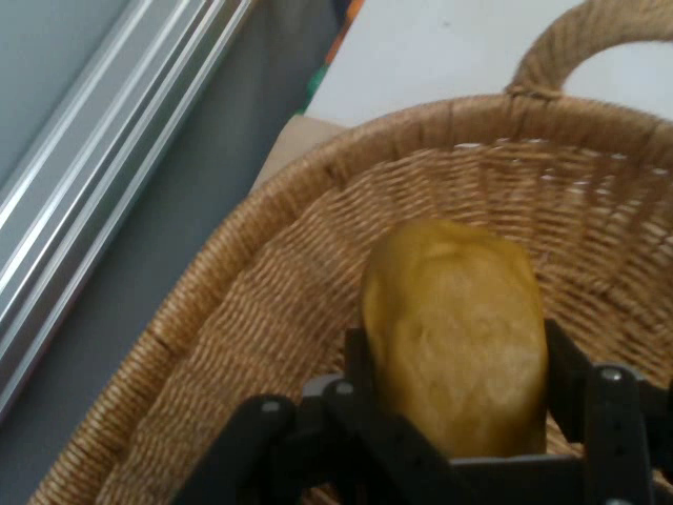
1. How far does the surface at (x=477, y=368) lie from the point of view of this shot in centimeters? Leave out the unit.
15.0
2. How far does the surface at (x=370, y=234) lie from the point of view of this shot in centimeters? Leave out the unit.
27.2
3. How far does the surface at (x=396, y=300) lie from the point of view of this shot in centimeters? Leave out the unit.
16.3
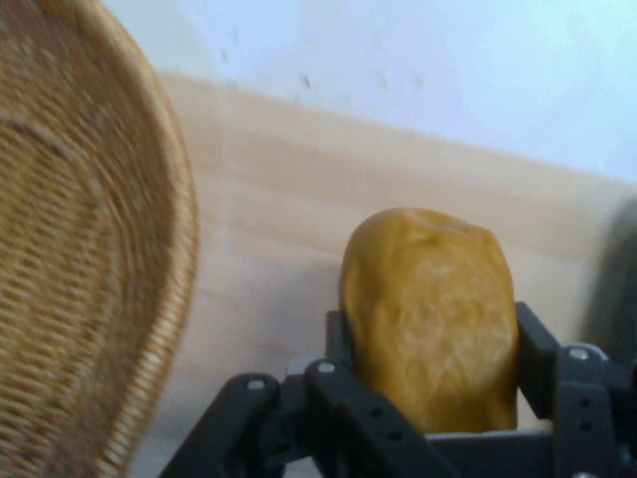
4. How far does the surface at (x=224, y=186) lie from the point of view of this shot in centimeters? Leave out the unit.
29.3
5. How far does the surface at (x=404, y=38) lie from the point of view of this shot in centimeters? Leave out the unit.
32.5
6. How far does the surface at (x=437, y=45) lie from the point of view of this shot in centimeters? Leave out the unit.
32.5
